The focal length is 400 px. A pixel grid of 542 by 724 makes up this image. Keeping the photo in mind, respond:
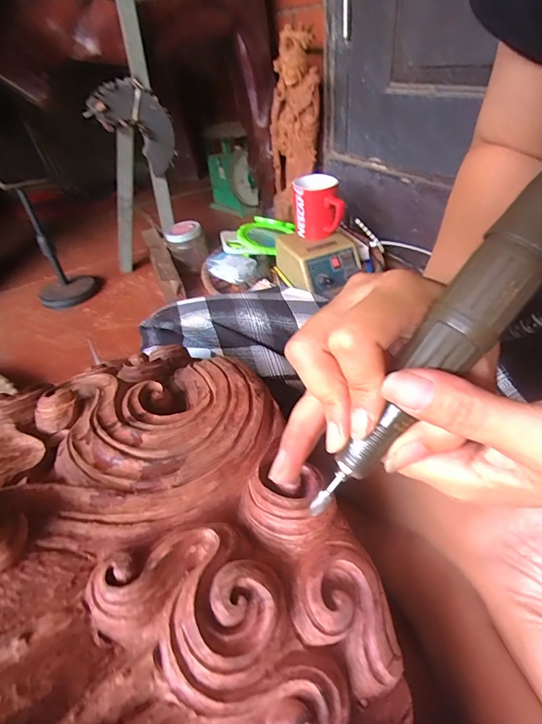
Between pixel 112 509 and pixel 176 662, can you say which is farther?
pixel 112 509

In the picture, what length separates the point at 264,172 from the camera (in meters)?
0.922

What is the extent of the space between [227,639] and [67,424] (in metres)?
0.146

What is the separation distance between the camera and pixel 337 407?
0.559ft

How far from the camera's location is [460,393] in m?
0.145

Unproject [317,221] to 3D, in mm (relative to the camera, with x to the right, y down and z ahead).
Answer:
(83, -248, 711)

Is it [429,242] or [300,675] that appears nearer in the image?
[300,675]

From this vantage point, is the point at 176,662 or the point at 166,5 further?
the point at 166,5

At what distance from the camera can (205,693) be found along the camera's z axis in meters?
0.143

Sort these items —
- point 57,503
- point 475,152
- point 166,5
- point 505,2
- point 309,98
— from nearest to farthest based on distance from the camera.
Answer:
point 57,503
point 505,2
point 475,152
point 166,5
point 309,98

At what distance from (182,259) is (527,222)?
2.367 ft

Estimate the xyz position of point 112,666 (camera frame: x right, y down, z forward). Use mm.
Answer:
(-59, 113, 150)

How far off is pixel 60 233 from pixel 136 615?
3.707ft

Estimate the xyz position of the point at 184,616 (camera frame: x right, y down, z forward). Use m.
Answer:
(-0.033, 0.095, 0.151)

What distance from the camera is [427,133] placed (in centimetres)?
66.3

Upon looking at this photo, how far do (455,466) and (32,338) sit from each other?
0.729 metres

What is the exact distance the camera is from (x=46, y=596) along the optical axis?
16.0cm

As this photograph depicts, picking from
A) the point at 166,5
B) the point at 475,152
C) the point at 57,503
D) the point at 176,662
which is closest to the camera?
the point at 176,662

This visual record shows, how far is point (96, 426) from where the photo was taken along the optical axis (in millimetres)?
211

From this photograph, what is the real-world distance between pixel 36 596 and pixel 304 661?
0.109 m

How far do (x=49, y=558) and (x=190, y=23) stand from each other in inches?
33.24

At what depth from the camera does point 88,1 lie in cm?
58.7

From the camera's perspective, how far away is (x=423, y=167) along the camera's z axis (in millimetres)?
686
